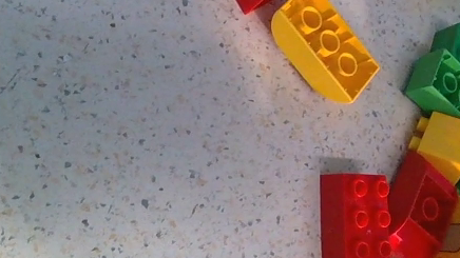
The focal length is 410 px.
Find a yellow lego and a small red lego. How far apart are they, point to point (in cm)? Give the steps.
Yellow lego: at (311, 35), depth ≈ 22.4 cm
Small red lego: at (353, 199), depth ≈ 21.7 cm
Gap in the image plane ≈ 9.1 cm
Depth gap = 22.4 - 21.7 = 0.7 cm
Total distance = √(gap in the image plane² + depth gap²) = √(9.1² + 0.7²) = 9.1 cm
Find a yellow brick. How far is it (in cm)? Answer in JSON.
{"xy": [445, 140], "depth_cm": 25.0}
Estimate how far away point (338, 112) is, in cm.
24.6
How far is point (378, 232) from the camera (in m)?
0.220
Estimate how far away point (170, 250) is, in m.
0.193
